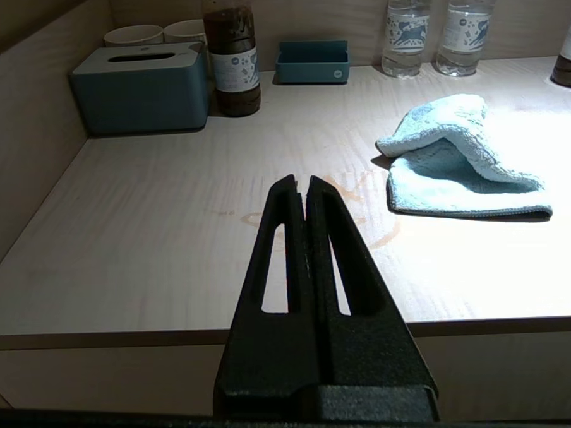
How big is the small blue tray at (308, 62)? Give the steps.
Actual size: about 11.9 cm
Endpoints: (276, 62), (349, 62)
Size in the image = 349 - 276 = 73 px
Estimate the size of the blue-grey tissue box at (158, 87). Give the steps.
Actual size: about 16.8 cm
Endpoints: (74, 94), (207, 84)
Size in the image = sqrt((207 - 74)^2 + (94 - 84)^2) = 133 px
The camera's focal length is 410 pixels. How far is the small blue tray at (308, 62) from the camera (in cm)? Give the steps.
Depth = focal length * actual size / size in the image = 410 * 11.9 / 73 = 66.8 cm
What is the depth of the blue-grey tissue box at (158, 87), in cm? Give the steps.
Depth = focal length * actual size / size in the image = 410 * 16.8 / 133 = 51.8 cm
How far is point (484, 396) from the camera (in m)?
0.37
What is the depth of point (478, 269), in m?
0.34
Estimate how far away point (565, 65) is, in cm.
59.6
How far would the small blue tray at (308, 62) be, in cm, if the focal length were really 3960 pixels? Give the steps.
Depth = focal length * actual size / size in the image = 3960 * 11.9 / 73 = 645.5 cm
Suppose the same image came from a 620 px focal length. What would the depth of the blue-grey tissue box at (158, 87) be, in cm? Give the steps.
Depth = focal length * actual size / size in the image = 620 * 16.8 / 133 = 78.3 cm
